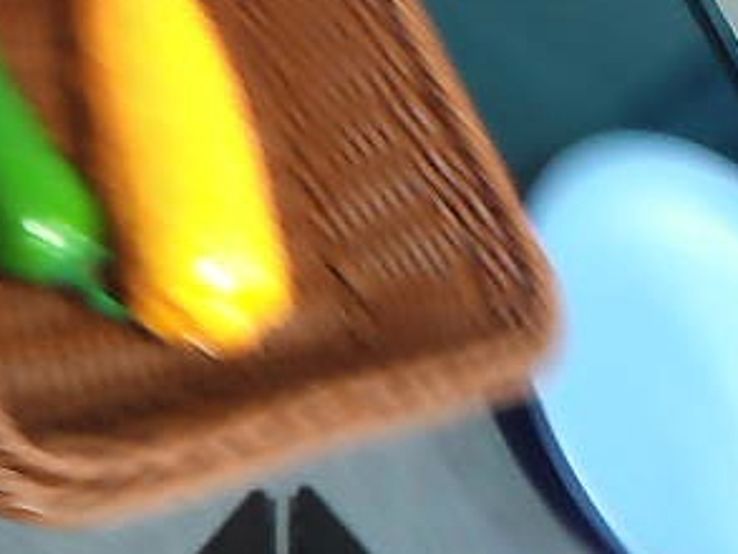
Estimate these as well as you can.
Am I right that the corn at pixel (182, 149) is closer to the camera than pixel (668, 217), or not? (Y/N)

Y

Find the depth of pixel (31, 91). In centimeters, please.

Roughly 34.9 centimeters.

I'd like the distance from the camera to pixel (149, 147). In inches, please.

It's 12.4 inches away.

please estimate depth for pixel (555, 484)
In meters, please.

0.405 meters.

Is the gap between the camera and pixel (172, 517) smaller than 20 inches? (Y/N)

Y

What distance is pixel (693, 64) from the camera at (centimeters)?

56.7 centimeters.

